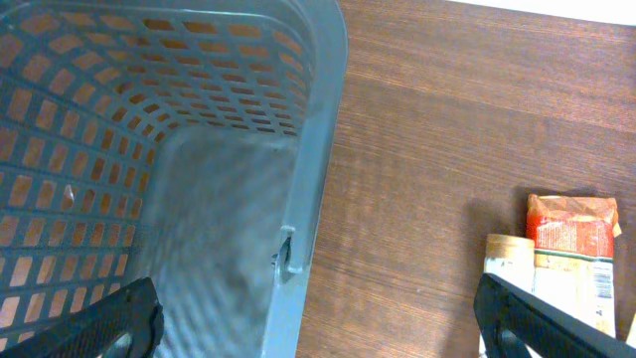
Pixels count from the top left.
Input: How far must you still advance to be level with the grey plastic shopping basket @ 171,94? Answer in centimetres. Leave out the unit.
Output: 29
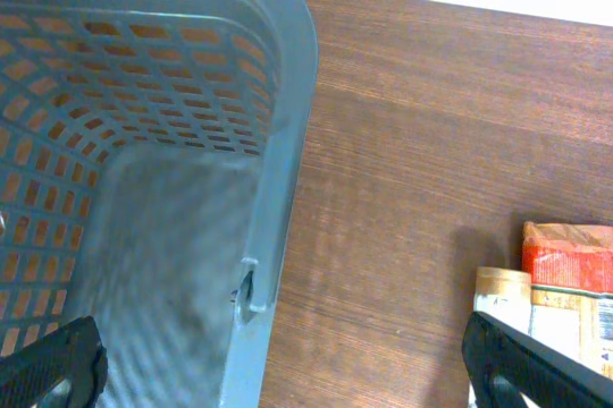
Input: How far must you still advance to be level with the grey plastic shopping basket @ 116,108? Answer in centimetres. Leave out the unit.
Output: 29
